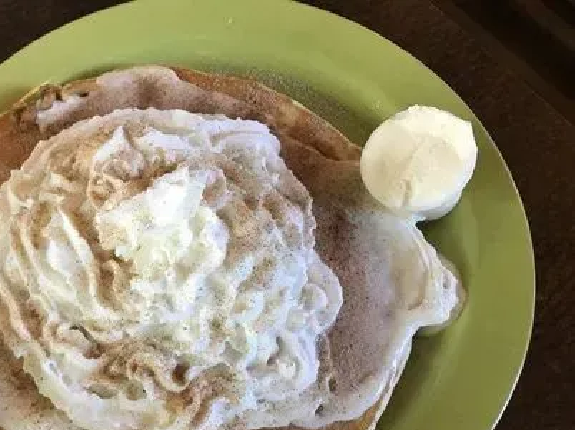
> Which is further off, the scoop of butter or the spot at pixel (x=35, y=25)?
The spot at pixel (x=35, y=25)
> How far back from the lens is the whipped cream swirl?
57.6 centimeters
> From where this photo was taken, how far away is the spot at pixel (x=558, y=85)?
71.4 centimeters
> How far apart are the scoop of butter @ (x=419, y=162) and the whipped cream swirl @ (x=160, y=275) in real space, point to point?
12.3 centimeters
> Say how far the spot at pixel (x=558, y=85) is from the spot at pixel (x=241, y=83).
16.3 centimeters
